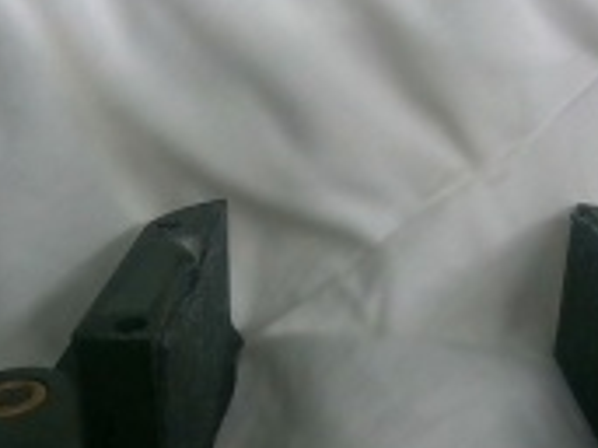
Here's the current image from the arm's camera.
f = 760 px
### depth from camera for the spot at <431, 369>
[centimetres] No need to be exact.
I'd say 11cm.

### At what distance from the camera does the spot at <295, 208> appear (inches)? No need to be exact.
Approximately 5in.

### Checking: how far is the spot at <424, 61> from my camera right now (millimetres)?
Roughly 144mm from the viewpoint.

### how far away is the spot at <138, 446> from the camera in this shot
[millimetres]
Around 78mm.

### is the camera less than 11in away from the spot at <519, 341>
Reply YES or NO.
YES

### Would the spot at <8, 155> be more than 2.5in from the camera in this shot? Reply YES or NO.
YES

